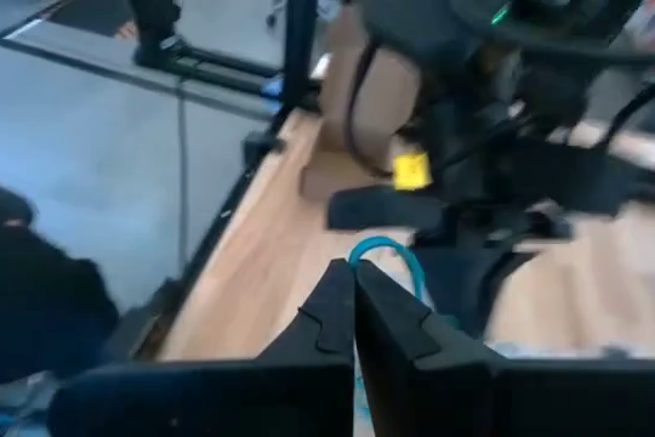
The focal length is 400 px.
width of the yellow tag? ~0.6 in.
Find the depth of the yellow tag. ~7.4 in.
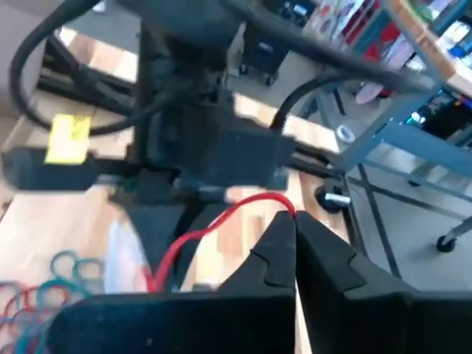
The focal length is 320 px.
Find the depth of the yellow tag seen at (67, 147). ~5.6 in.
